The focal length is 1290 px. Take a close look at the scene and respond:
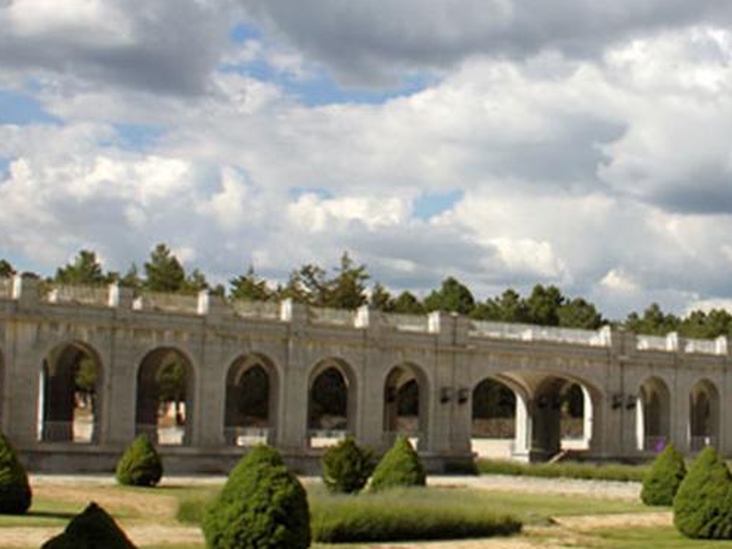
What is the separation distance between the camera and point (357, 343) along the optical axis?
51128 mm

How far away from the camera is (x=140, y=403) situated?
167ft

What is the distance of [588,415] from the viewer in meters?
61.1

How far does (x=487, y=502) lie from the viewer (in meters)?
26.5

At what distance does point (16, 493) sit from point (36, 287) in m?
18.9

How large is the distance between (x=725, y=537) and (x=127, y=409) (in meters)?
25.9

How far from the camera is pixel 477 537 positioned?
23402mm

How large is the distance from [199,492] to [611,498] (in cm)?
1200

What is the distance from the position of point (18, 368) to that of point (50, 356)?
5.26 metres

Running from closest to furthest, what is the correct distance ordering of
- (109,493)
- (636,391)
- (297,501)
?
(297,501), (109,493), (636,391)

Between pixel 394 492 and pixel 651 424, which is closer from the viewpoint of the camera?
pixel 394 492

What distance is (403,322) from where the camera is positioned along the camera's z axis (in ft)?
174

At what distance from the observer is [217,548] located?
18304mm

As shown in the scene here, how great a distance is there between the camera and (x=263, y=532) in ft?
59.2

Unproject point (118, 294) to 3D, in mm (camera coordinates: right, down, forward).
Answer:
(-8630, 691, 45181)

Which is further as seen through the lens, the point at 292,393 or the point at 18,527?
the point at 292,393

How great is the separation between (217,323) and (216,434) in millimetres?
4020

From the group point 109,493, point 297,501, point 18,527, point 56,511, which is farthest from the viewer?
point 109,493

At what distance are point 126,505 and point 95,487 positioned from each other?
646 cm

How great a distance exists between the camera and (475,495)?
29.1m

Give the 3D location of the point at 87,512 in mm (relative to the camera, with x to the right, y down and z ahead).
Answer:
(-1928, 1652, 9022)

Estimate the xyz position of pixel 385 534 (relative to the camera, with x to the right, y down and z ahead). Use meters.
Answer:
(0.36, 4.60, 22.85)
